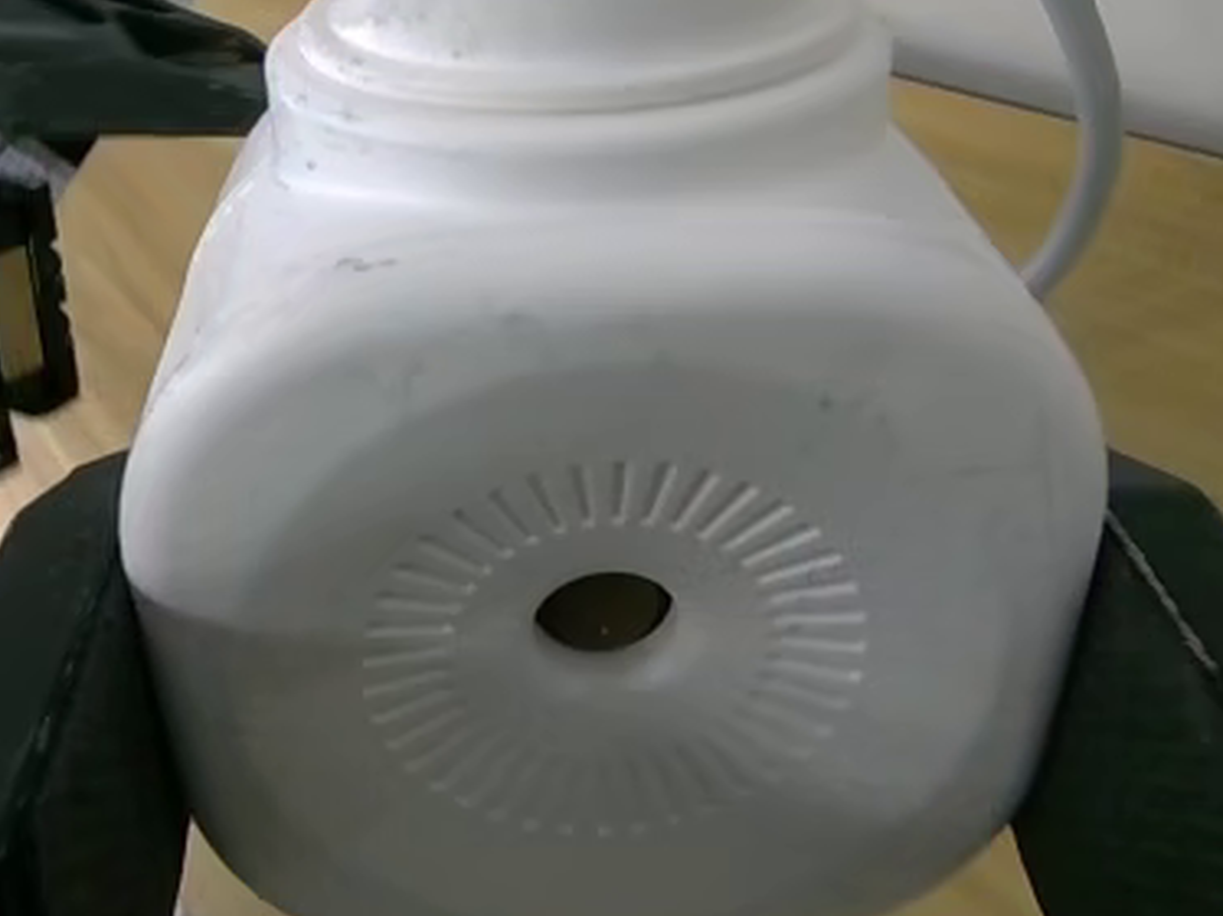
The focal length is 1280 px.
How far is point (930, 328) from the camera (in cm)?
6.7
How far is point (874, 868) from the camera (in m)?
0.083
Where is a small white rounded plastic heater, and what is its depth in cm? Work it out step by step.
Location: (616, 485)
Edges: (145, 412), (1058, 339)
Apparent span = √((1058 - 145)² + (412 - 339)²) = 916 px
Real span ≈ 5.1 cm
Depth = focal length · real span / apparent span = 1280 · 5.1 / 916 = 7.1 cm
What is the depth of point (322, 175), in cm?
7.4
